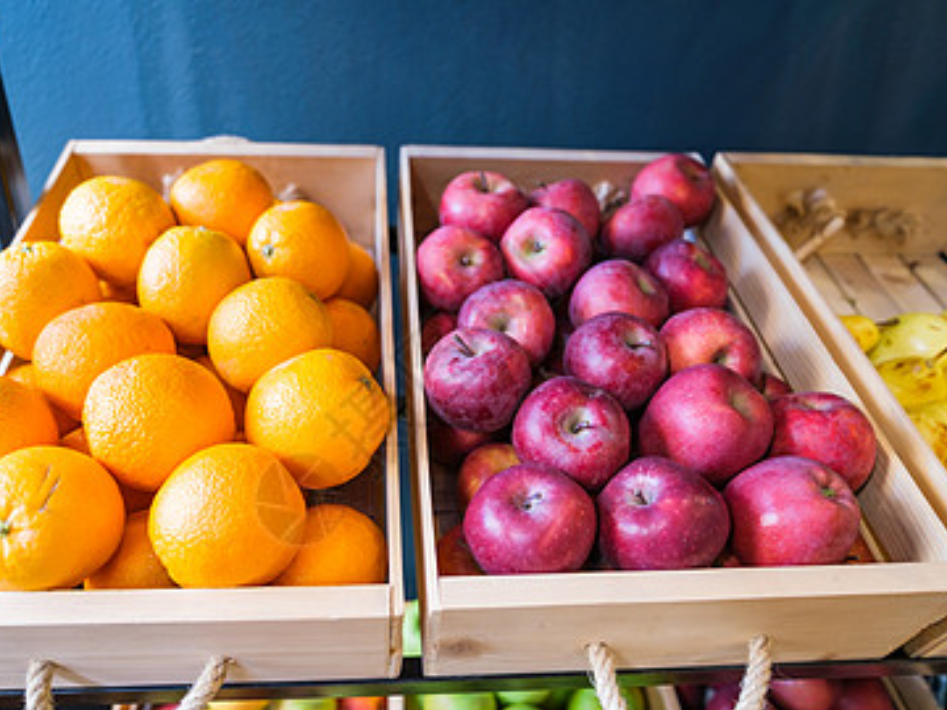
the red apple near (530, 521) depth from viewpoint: 52.7 cm
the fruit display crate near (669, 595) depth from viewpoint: 49.9 cm
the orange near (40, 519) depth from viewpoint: 47.2 cm
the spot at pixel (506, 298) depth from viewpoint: 65.8 cm
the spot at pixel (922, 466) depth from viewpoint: 60.5 cm
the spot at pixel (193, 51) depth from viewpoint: 96.3 cm
